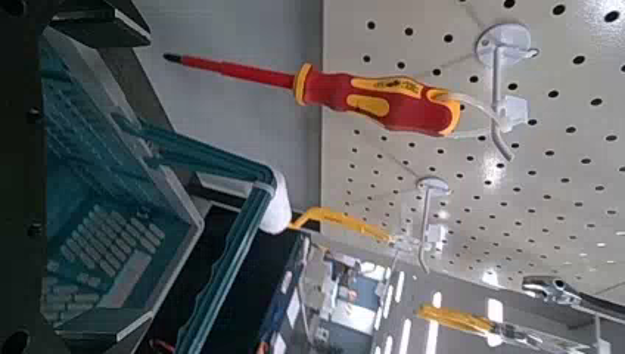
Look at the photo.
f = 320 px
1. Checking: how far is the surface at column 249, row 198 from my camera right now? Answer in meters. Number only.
0.218
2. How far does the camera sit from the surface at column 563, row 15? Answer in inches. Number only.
7.9
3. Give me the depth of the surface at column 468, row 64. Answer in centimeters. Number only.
24.3
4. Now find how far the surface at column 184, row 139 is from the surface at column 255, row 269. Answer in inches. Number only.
58.2
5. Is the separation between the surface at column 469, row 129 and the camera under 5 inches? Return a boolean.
False
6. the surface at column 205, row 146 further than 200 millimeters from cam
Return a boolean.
True
